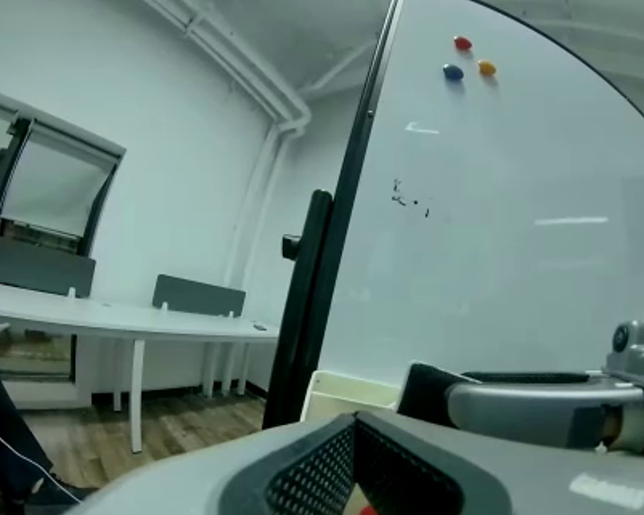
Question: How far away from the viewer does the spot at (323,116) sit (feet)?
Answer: roughly 8.2 feet

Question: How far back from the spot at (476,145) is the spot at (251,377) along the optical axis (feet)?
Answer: roughly 6.5 feet

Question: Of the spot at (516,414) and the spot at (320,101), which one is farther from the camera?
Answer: the spot at (320,101)

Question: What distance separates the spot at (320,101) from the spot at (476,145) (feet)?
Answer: roughly 9.4 feet

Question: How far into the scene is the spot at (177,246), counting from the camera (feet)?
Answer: roughly 6.0 feet

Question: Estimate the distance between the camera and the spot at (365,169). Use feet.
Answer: roughly 0.8 feet

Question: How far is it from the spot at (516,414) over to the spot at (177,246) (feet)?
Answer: roughly 7.0 feet

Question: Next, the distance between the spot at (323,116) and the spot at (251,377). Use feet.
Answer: roughly 9.3 feet

